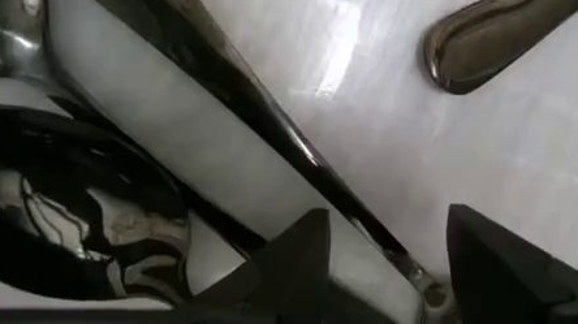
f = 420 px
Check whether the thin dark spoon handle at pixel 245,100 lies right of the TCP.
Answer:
No.
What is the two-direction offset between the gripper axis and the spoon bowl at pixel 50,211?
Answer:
6.1 centimeters left; 2.1 centimeters up.
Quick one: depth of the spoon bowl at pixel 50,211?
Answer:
7.2 centimeters.
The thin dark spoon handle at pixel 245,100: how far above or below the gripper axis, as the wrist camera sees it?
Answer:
3.7 centimeters up.
